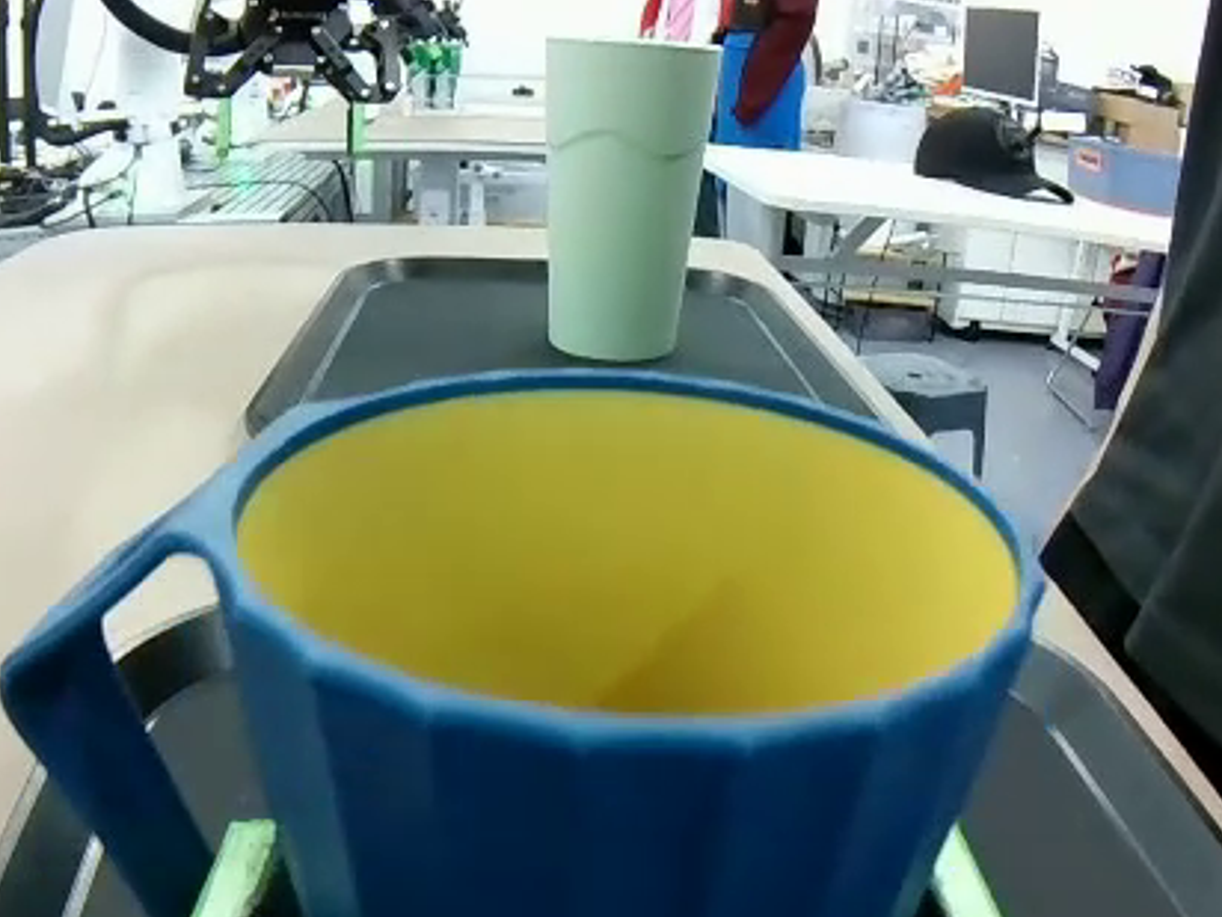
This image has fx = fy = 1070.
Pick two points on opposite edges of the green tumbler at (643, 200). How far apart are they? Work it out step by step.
True size ≈ 7.1 cm
Edge pixels: (550, 200), (695, 200)
Size in the image = 695 - 550 = 145 px
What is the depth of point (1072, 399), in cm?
320.8
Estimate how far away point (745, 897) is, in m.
0.08
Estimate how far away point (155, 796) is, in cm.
12.6
